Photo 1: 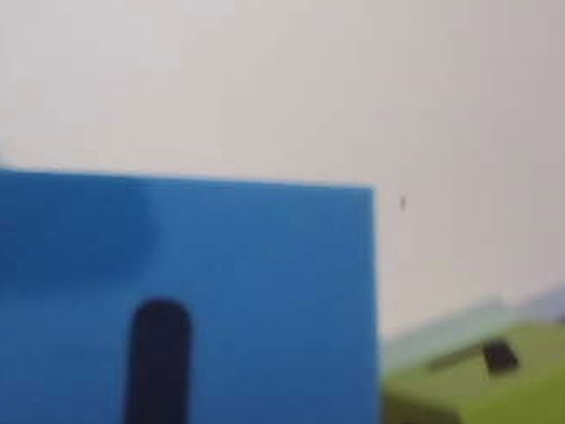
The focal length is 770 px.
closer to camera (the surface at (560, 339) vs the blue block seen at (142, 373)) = The blue block seen at (142, 373)
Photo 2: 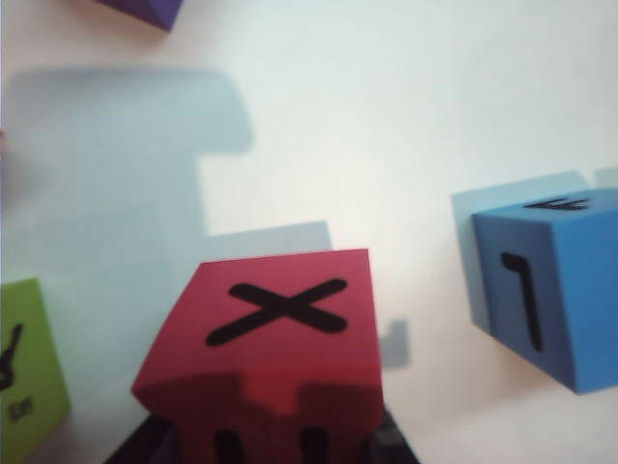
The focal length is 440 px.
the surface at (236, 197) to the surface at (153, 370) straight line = 85 millimeters
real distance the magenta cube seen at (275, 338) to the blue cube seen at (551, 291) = 85 millimeters
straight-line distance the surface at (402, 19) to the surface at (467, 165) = 59 millimeters
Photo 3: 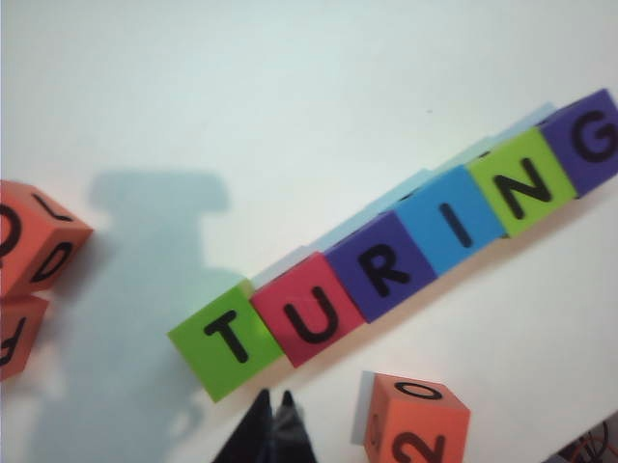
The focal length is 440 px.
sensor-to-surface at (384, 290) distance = 261 millimeters
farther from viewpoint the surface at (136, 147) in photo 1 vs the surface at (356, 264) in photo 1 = The surface at (136, 147) in photo 1
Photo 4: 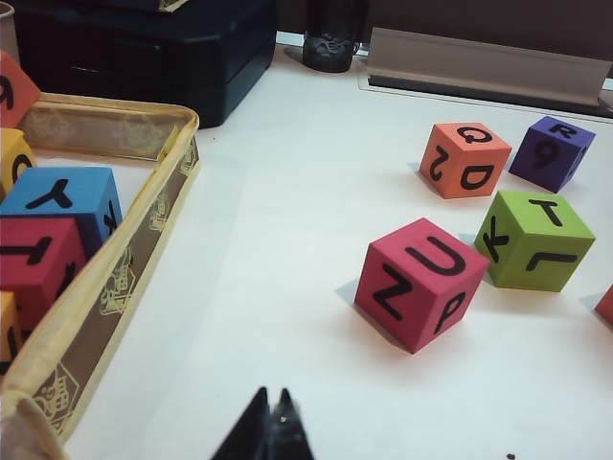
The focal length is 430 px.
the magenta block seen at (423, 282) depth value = 230 millimeters
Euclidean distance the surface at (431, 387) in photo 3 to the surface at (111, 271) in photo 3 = 234 millimeters
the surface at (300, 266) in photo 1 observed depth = 84 millimeters
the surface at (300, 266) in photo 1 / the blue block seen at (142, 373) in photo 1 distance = 20 millimeters
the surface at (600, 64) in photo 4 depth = 660 millimeters
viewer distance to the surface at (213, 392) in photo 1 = 80 millimeters
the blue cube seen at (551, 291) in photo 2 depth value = 128 millimeters
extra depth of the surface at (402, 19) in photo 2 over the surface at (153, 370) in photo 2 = 76 millimeters
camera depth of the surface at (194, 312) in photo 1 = 81 millimeters
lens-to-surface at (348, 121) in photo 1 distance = 208 millimeters
